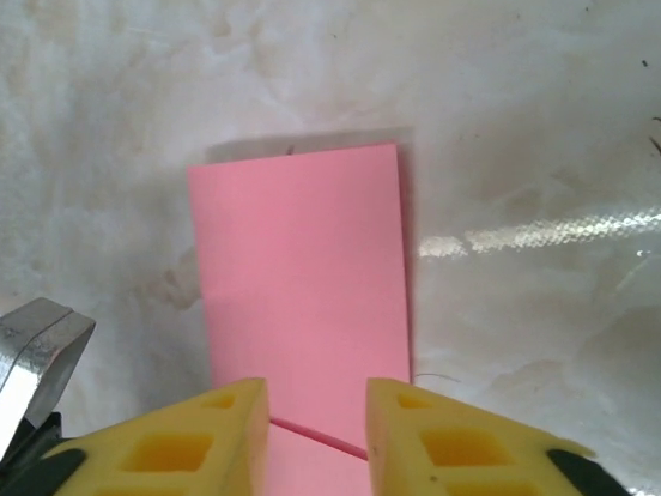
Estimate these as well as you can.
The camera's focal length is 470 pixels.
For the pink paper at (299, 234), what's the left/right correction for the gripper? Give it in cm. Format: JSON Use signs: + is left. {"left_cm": 0.6}
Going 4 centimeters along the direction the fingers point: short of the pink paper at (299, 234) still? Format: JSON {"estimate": true}
